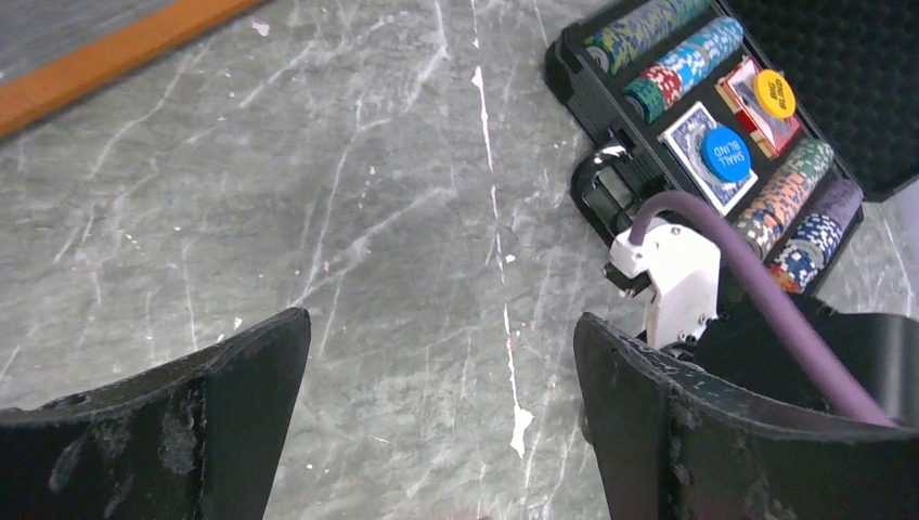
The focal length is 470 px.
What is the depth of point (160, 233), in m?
0.294
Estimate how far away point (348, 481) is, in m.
0.300
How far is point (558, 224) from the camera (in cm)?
40.7
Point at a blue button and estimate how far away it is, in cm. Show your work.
Pixel: (725, 154)
Edge pixels: (710, 131), (742, 179)
Size in pixels = sqrt((742 - 710)**2 + (179 - 131)**2) = 58 px
Real size ~ 4.9 cm
Depth = focal length * real size / size in pixels = 470 * 4.9 / 58 = 39.7 cm
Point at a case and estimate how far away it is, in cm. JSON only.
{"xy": [831, 42], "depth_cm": 48.6}
